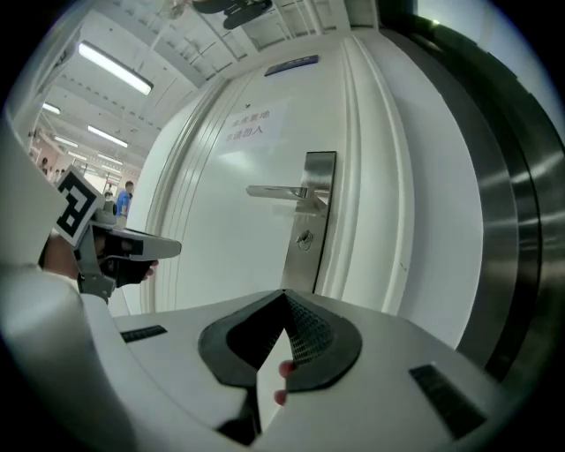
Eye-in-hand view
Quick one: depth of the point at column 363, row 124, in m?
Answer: The distance from the camera to the point at column 363, row 124 is 0.210 metres.
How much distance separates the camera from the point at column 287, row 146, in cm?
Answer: The camera is separated from the point at column 287, row 146 by 32.1 centimetres.
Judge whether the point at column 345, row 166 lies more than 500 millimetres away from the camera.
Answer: No.
